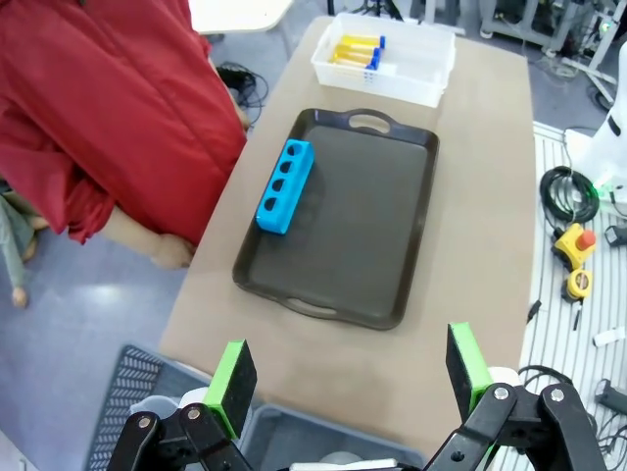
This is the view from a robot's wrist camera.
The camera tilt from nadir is 24°.
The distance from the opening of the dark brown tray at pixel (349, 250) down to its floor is 24 mm.
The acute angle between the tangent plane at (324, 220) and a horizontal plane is 0°.
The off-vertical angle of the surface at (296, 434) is 89°.
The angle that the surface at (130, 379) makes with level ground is 88°.
